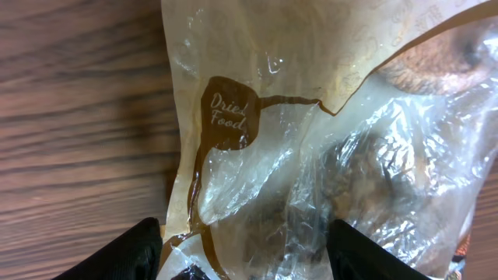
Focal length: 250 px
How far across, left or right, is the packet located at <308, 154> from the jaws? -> Right: 2.4 cm.
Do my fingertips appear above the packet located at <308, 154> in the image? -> No.
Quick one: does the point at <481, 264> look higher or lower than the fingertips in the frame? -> Lower.
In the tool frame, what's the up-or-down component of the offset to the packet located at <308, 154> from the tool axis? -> Up: 2.5 cm.
